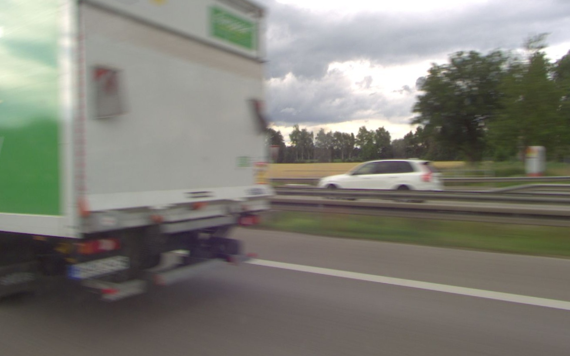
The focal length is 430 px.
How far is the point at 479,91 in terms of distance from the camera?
4761cm

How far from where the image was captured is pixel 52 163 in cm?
369

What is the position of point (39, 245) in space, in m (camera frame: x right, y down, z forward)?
(-2.27, 0.60, 4.13)

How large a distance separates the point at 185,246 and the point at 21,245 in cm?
231

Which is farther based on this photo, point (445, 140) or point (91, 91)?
point (445, 140)

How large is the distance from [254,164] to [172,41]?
124 cm

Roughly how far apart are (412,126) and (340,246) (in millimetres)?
48782

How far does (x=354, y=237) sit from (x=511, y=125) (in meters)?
35.2

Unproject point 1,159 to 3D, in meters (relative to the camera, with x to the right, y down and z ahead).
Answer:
(-2.68, -0.17, 4.20)

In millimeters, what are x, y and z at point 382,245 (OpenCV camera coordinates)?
(1910, 1259, 8273)

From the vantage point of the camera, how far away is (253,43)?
3789 mm

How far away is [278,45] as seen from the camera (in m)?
4.13

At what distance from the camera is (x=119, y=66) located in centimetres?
316

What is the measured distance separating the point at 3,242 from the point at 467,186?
3104 cm

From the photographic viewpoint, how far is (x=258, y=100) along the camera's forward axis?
3.86 metres

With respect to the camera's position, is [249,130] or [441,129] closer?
[249,130]

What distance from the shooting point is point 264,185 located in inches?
155

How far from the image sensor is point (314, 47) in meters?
4.86

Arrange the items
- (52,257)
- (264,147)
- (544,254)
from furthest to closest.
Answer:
1. (544,254)
2. (52,257)
3. (264,147)

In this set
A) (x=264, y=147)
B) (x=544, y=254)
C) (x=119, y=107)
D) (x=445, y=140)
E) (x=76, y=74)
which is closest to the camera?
(x=119, y=107)

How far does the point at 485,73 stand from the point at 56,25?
5105 centimetres

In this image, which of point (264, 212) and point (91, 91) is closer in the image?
point (91, 91)

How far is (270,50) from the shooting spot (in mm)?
4014
